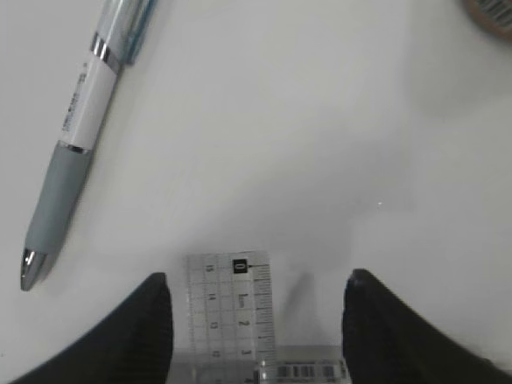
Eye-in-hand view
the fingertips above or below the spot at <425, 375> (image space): above
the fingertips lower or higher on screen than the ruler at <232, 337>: higher
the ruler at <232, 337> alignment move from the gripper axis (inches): left: 0.3 and down: 1.6
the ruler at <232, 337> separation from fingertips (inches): 1.9
